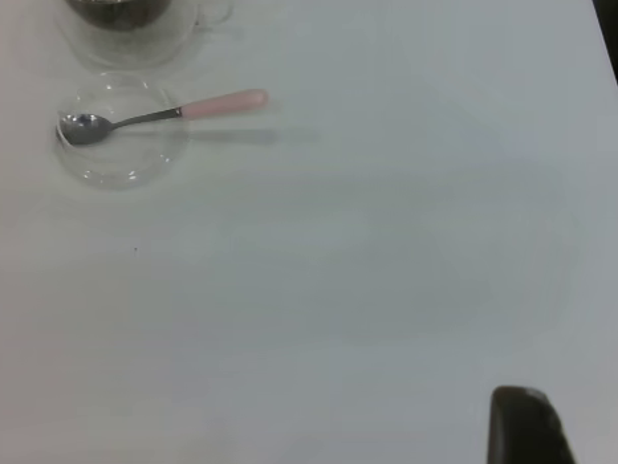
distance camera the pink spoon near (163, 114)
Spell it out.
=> fifty-six centimetres
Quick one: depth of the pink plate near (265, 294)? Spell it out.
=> not found
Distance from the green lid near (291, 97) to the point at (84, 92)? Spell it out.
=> not in frame
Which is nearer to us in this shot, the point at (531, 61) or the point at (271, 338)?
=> the point at (271, 338)
